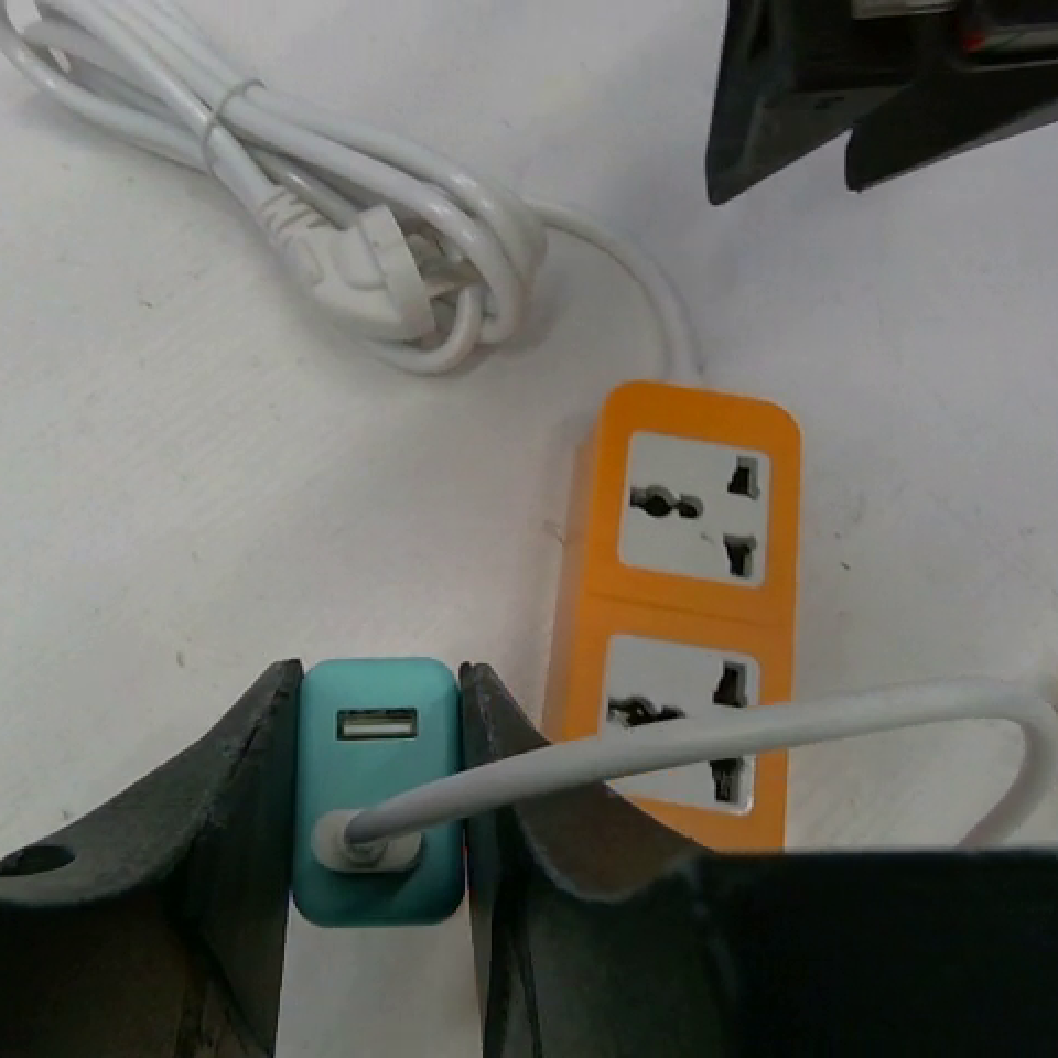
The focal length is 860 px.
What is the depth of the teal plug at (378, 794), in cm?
12.0
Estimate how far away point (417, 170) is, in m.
0.220
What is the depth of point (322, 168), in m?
0.226
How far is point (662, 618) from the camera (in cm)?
19.0
